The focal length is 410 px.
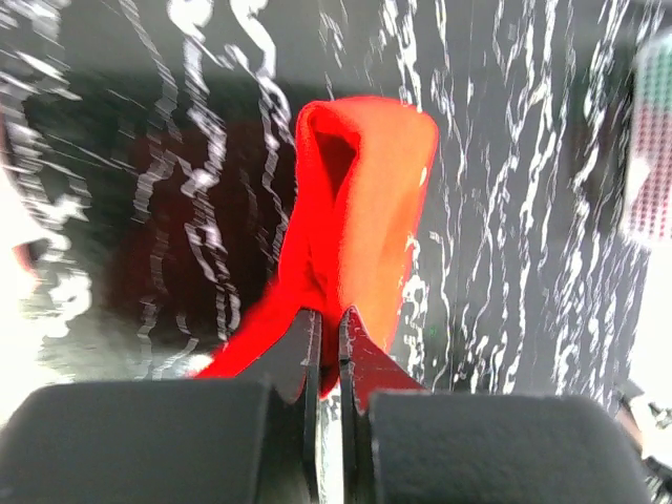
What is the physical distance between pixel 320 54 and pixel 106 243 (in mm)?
199

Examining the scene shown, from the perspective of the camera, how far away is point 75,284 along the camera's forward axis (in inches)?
9.66

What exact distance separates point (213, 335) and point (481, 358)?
33.8 cm

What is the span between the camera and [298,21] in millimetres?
287

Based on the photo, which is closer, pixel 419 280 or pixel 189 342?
pixel 189 342

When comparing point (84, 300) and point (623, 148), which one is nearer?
point (84, 300)

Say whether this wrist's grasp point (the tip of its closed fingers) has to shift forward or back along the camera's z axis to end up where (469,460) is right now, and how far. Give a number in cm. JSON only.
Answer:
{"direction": "back", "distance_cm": 11.6}

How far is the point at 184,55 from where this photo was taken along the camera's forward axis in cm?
25.2

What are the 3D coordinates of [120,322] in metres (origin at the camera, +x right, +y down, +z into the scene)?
(-0.141, 0.044, 0.264)

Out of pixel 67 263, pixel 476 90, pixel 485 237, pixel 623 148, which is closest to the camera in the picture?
pixel 67 263

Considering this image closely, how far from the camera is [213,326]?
300mm

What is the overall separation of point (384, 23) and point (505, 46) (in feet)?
0.515

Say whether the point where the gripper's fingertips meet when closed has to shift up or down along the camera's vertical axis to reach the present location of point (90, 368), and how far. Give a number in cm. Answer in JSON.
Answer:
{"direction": "down", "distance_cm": 5.3}

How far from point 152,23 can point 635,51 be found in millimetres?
617

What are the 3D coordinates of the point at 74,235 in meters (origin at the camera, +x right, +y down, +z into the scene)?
(-0.156, -0.012, 0.240)

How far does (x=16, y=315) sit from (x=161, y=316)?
0.259 feet

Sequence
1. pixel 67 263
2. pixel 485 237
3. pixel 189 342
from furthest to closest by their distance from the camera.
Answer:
pixel 485 237 > pixel 189 342 > pixel 67 263

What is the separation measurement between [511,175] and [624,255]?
35.3 centimetres

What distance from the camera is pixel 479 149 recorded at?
1.369 ft

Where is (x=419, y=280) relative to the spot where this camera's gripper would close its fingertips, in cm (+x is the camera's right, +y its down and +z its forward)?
(8.4, 0.6, 26.0)

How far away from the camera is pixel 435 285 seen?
42.3cm

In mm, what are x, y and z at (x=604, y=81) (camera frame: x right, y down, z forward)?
(344, -225, 522)

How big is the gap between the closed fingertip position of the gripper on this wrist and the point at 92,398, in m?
0.117

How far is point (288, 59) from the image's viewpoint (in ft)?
0.947

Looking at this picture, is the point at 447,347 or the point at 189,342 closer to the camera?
the point at 189,342

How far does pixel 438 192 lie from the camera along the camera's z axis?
398mm

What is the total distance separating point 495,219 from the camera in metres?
0.456
